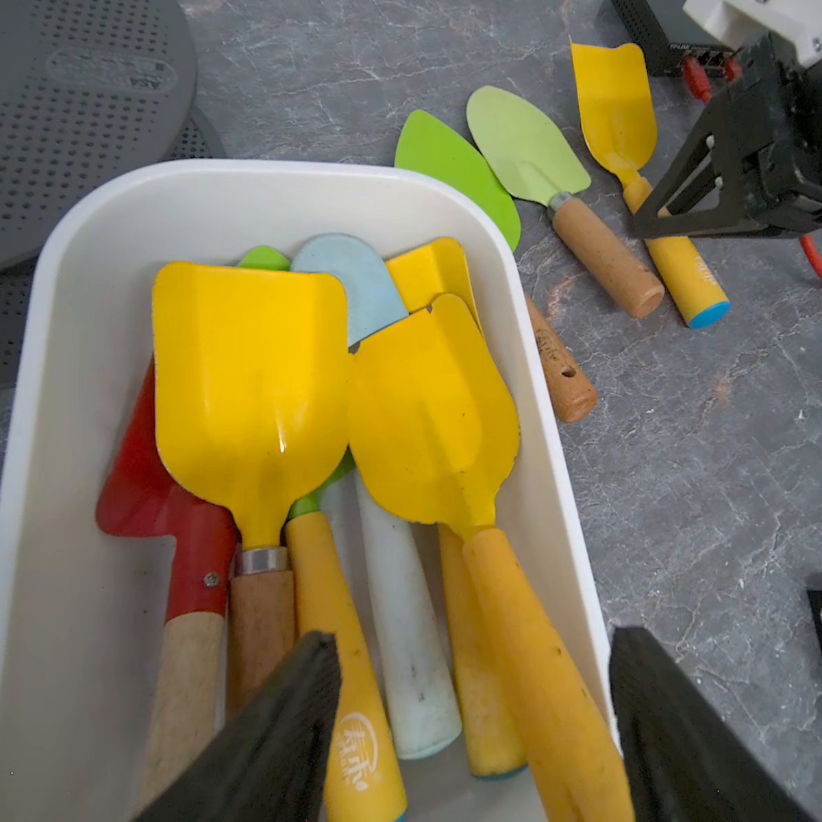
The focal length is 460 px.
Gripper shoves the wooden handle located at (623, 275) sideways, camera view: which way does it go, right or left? right
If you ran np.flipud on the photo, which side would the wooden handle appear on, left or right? right
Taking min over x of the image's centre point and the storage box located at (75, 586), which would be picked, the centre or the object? the object
